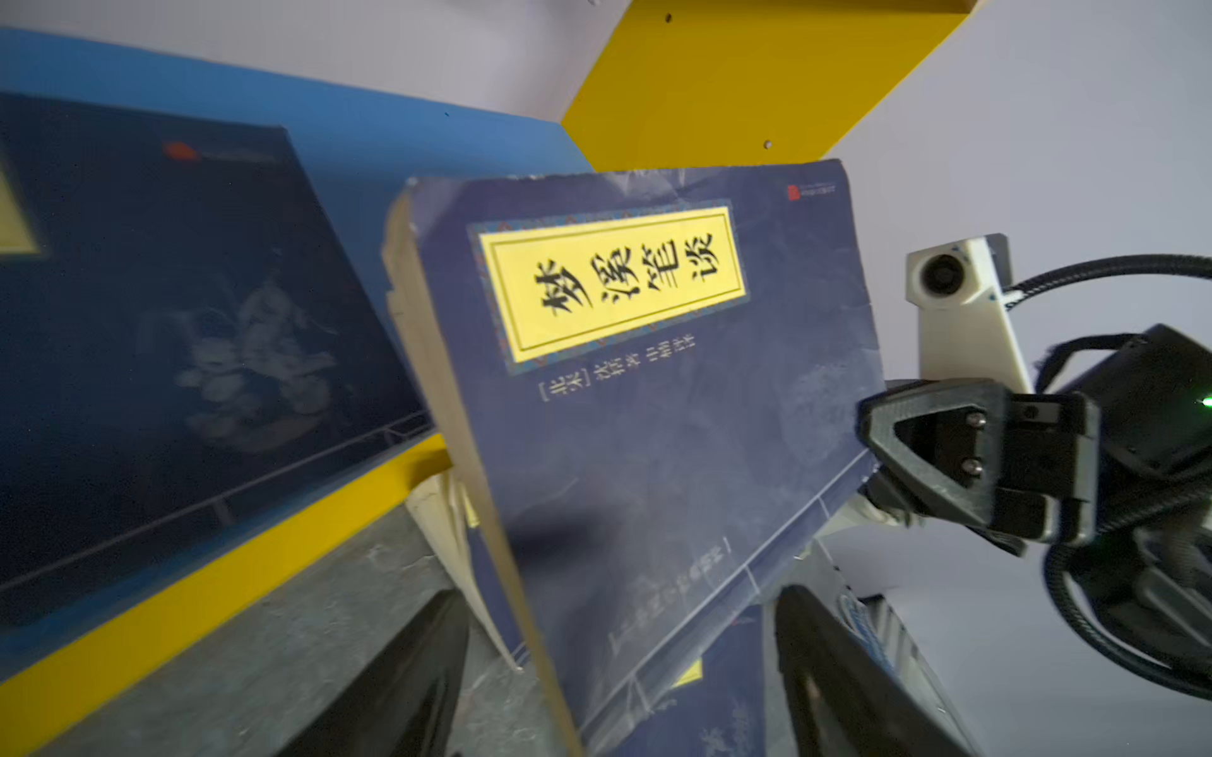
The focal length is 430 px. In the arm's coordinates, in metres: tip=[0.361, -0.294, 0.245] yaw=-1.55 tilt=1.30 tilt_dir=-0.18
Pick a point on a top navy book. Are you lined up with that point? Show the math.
Top navy book: at (654, 308)
Where the gripper would land if lowered straight down: (600, 623)
Offset right in the picture ≈ -0.008 m (as if seen from straight overhead; perspective puts the point's pixel right of the landing spot)
Offset up in the picture ≈ 0.065 m
Picture right, in the arm's axes = (cos(yaw), sin(yaw)) = (cos(-1.55), sin(-1.55)) = (0.021, -1.000)
Picture up, in the arm's axes = (-sin(yaw), cos(yaw)) = (1.000, 0.021)
Move = offset right × picture right + offset up × picture up = -0.008 × (0.021, -1.000) + 0.065 × (1.000, 0.021) = (0.065, 0.009) m
New position = tip + move = (0.361, -0.294) + (0.065, 0.009) = (0.426, -0.285) m
Distance to move = √(0.065² + 0.009²) = 0.066 m
Lined up (within 0.02 m)? 0.066 ≥ 0.02, so no
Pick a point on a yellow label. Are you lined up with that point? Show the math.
Yellow label: at (587, 282)
Where the gripper would land if lowered straight down: (600, 623)
Offset right in the picture ≈ -0.030 m
Offset up in the picture ≈ 0.059 m
Picture right, in the arm's axes = (cos(yaw), sin(yaw)) = (cos(-1.55), sin(-1.55)) = (0.021, -1.000)
Picture up, in the arm's axes = (-sin(yaw), cos(yaw)) = (1.000, 0.021)
Move = offset right × picture right + offset up × picture up = -0.030 × (0.021, -1.000) + 0.059 × (1.000, 0.021) = (0.058, 0.031) m
New position = tip + move = (0.361, -0.294) + (0.058, 0.031) = (0.419, -0.263) m
Distance to move = √(0.058² + 0.031²) = 0.066 m
Lined up (within 0.02 m)? 0.066 ≥ 0.02, so no
